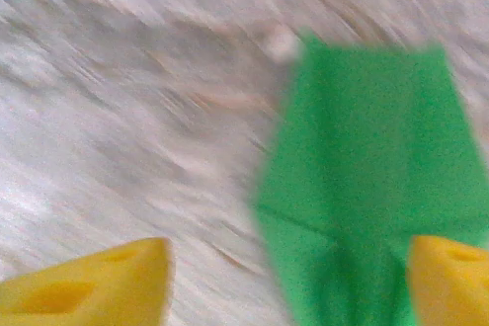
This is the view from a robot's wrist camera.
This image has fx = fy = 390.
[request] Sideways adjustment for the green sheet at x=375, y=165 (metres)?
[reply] Right: 0.044 metres.
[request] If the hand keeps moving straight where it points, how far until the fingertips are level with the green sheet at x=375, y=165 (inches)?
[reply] 3.9 inches.
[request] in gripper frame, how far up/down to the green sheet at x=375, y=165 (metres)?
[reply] Down: 0.036 metres.
